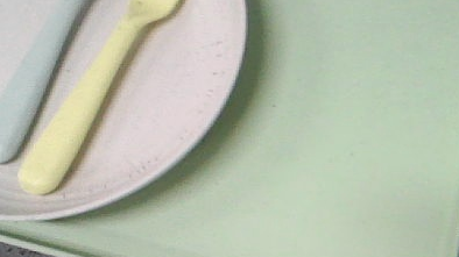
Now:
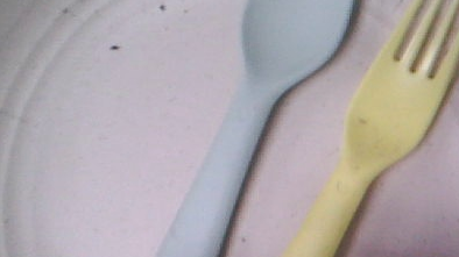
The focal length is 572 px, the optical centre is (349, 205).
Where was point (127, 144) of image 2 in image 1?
[1, 30]
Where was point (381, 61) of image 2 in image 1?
out of view
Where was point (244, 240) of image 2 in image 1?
[67, 71]
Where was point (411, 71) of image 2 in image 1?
out of view
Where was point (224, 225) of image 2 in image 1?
[54, 59]
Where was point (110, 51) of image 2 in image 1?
out of view
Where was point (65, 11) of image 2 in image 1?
out of view
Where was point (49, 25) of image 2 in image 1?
out of view
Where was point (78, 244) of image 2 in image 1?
out of view
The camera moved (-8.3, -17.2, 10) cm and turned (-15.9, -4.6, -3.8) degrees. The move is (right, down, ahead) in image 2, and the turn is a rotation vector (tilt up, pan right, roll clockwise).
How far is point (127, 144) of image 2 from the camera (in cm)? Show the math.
In image 1: (1, 30)
Lens distortion: small
Without the rotation = (1, 30) rotated by (15.9, 4.6, 3.8) degrees = (37, -176)
Disparity in y = -176 − 144 = -320 px
Pixels from centre = -176 − 205 = -381 px
Depth = (focal length × move down − pixels from centre × move ahead) / disparity = (572 × (-17.2) − (-381) × 10) / (-320) = (-9838.4 − (-3810)) / (-320) = -6028.4 / (-320) = 18.8 cm
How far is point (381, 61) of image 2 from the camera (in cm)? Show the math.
In image 1: out of view, so can't triangulate
Depth ≈ 17.8 cm
